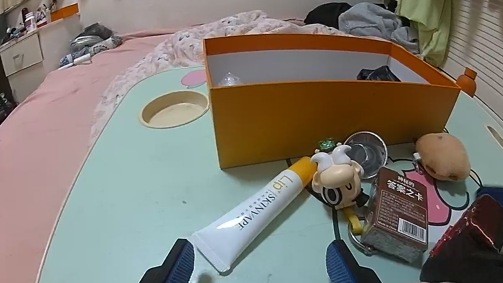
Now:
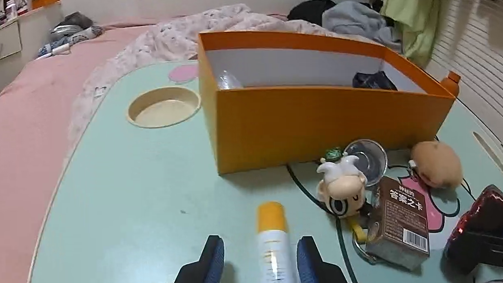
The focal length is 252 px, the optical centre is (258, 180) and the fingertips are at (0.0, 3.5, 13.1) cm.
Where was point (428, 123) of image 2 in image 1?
[434, 115]
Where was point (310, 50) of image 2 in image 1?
[316, 49]
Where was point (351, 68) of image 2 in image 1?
[357, 65]
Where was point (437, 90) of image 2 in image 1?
[442, 81]
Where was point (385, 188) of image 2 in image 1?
[382, 178]
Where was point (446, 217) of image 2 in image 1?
[453, 210]
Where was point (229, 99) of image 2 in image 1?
[226, 95]
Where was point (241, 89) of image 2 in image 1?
[238, 85]
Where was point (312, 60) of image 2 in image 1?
[318, 58]
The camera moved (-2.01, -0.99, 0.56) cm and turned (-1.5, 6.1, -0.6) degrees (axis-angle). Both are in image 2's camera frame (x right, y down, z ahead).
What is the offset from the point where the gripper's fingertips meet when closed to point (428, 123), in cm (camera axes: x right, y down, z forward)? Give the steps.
Same point in image 1: (434, 115)
Lens distortion: significant, but it mostly cancels in the depth
Without the rotation = (434, 115) rotated by (1.5, -6.1, 0.6) degrees = (398, 114)
Shift in x = 398 - 428 = -30 px
Pixels from centre = 398 - 258 = 140 px
Depth = (focal length * move right - pixels from centre * move ahead) / shift = (252 * (-2.01) - 140 * 0.56) / (-30) = (-506.52 - 78.4) / (-30) = -584.92 / (-30) = 19.5 cm
Right of the camera ~ 16.2 cm
Down from the camera ~ -5.4 cm
Offset = (right, down, depth) - fingertips = (16.2, -5.4, 19.5) - (0.0, 3.5, 13.1) = (16.2, -8.9, 6.4) cm
Would the fingertips close on that exact spot? no
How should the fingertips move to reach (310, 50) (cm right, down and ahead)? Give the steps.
Same point in image 1: (316, 49)
Lens distortion: too large to triangulate
Depth by eye ~ 24.8 cm
Right of the camera ~ 5.7 cm
Down from the camera ~ -14.4 cm
Offset = (right, down, depth) - fingertips = (5.7, -14.4, 24.8) - (0.0, 3.5, 13.1) = (5.7, -17.9, 11.7) cm
Would the fingertips close on that exact spot? no
